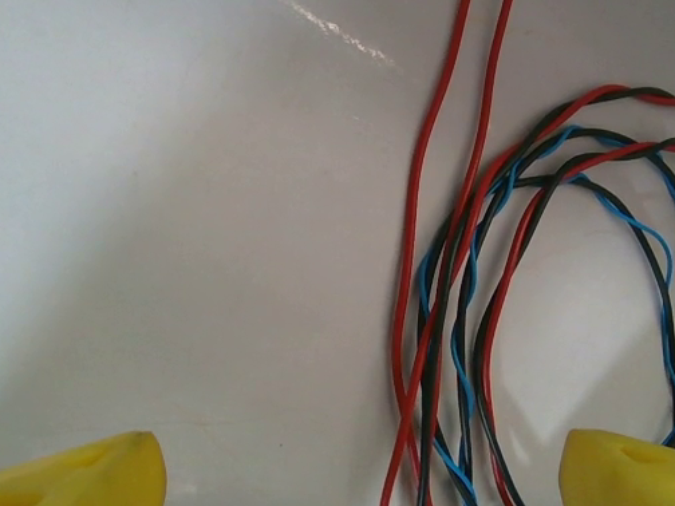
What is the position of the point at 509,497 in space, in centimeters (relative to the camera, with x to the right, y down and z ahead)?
(6.9, 9.7, 20.5)

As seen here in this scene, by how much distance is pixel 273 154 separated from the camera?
0.158 meters

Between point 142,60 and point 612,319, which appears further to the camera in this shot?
point 612,319

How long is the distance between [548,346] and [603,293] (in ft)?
0.124

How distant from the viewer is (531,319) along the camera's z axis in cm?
20.9

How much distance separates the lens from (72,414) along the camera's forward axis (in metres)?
0.140

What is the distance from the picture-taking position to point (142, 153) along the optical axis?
5.61 inches

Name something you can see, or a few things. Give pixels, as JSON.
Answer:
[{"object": "looped cables", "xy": [453, 343]}]

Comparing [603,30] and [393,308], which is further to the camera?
[603,30]

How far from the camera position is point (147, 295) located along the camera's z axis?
0.146 metres

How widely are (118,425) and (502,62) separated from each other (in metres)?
0.175

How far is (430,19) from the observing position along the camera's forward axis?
177 mm

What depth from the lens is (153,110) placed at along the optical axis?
14.3 centimetres

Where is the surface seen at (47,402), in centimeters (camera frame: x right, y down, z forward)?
(-7.5, 3.9, 13.7)

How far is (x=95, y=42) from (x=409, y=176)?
10.0cm

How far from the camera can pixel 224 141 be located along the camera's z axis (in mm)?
151

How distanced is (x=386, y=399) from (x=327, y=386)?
0.024 m
